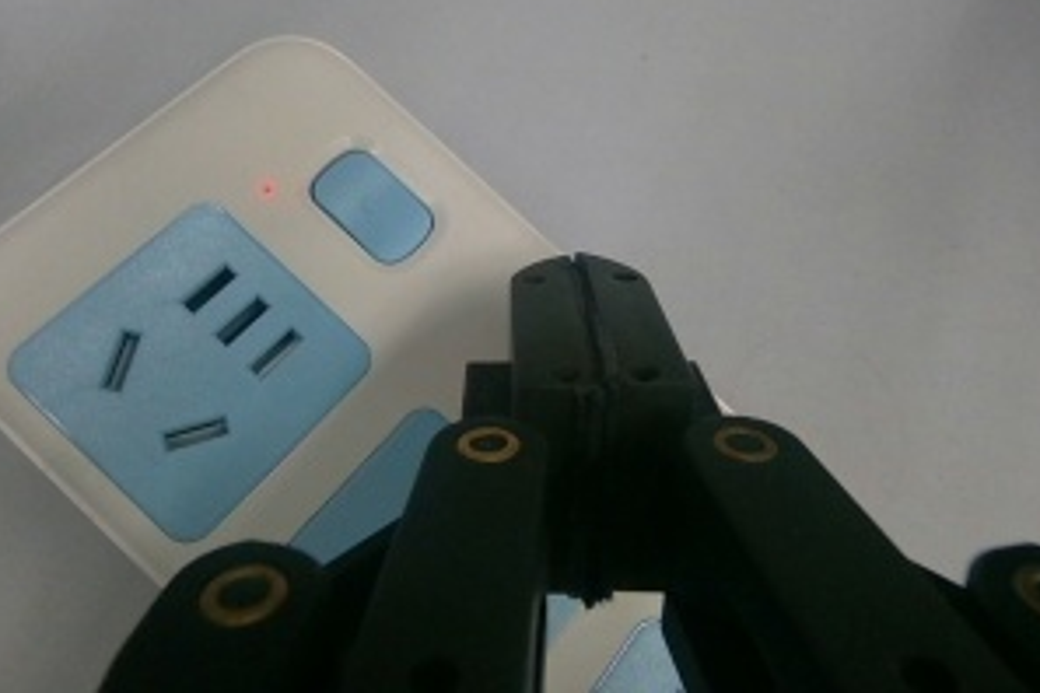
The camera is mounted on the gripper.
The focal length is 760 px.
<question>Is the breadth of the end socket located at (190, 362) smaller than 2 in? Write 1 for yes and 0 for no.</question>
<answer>1</answer>
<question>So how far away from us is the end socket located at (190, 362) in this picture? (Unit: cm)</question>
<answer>10</answer>
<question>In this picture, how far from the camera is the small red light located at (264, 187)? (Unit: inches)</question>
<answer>4</answer>
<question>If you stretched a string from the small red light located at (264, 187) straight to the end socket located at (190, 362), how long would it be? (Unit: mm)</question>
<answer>28</answer>
